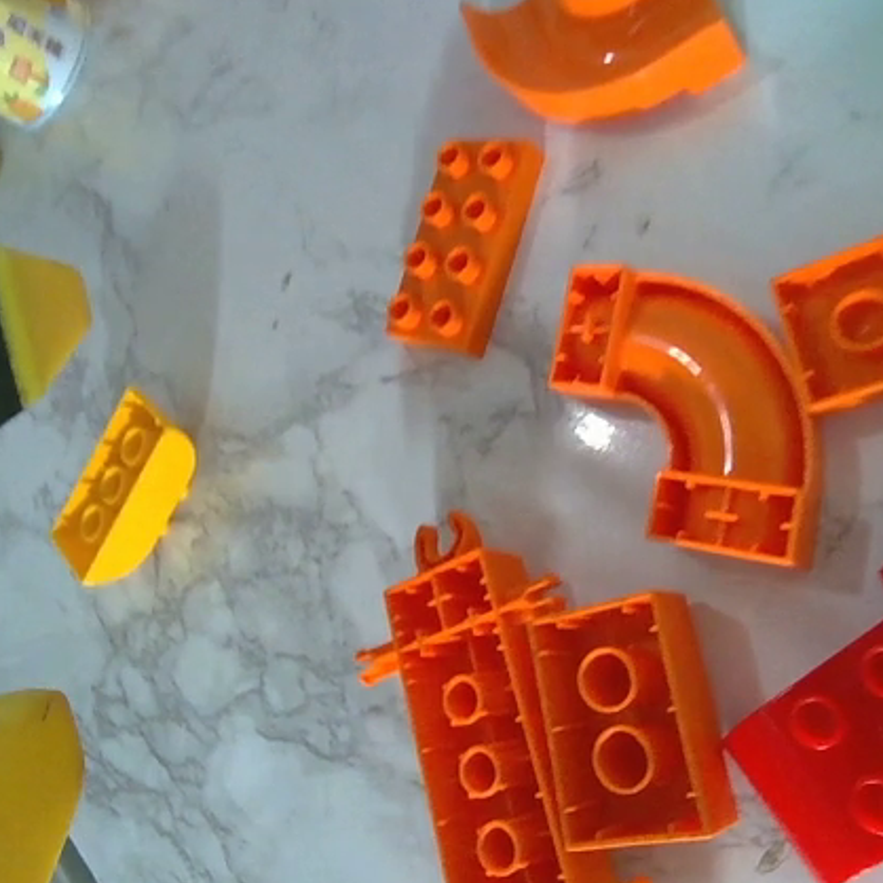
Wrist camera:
lens-to-orange arch near (x=607, y=32) distance: 22.5 centimeters
Euclidean the orange arch near (x=607, y=32)–the flat orange brick near (x=467, y=243): 6.8 centimeters
the flat orange brick near (x=467, y=243) observed depth: 23.9 centimeters
the flat orange brick near (x=467, y=243) length estimate: 6.2 centimeters
